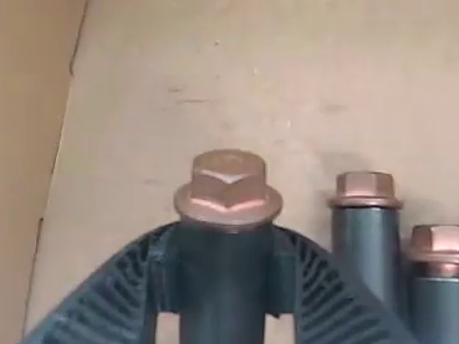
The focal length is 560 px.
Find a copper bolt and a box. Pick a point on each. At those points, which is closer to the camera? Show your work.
Copper bolt: at (358, 189), depth ≈ 15.6 cm
Box: at (444, 13), depth ≈ 18.2 cm
Comparison: 15.6 < 18.2
Answer: copper bolt
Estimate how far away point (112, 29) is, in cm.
21.1
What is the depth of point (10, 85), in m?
0.18
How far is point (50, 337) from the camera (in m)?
0.09
